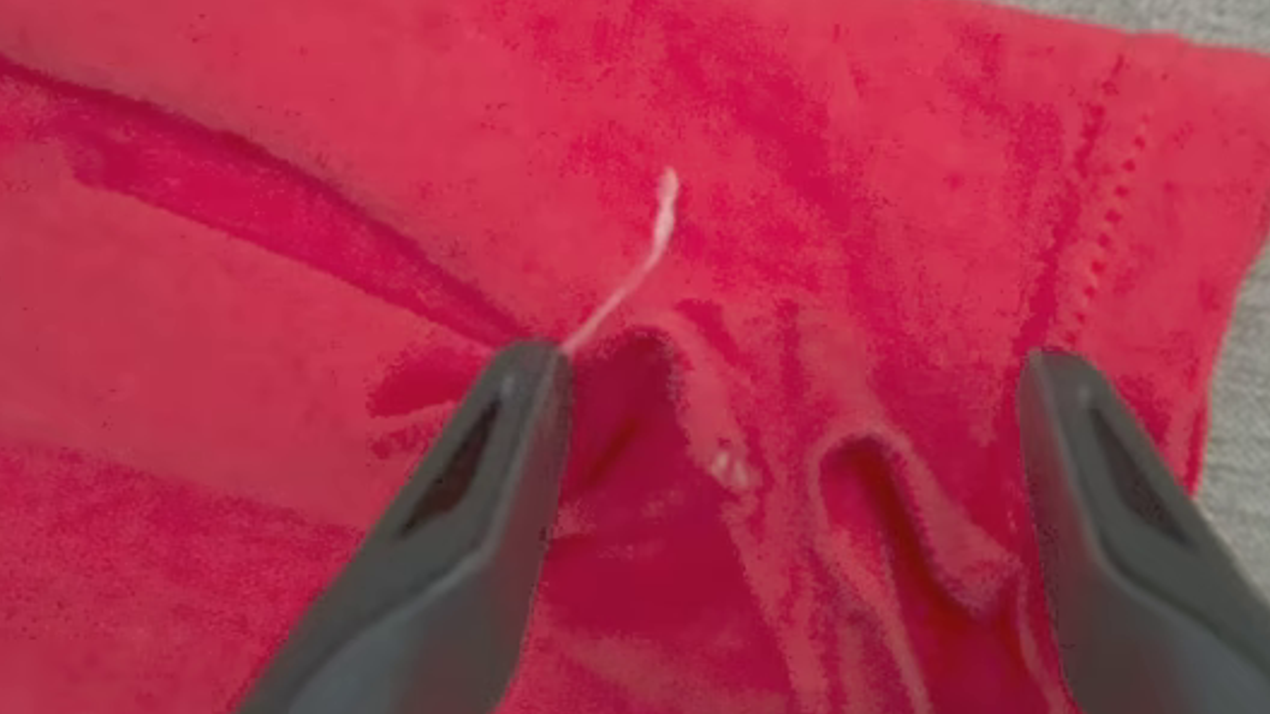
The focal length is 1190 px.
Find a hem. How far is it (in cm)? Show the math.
Location: (1136, 205)
Edges: (1073, 229), (1247, 276)
Apparent span = √((1247 - 1073)² + (276 - 229)²) = 180 px
True span ≈ 1.8 cm
Depth = focal length × true span / apparent span = 1190 × 1.8 / 180 = 11.9 cm
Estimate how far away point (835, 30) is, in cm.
12.9
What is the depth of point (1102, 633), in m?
0.083
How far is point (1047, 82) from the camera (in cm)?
12.2
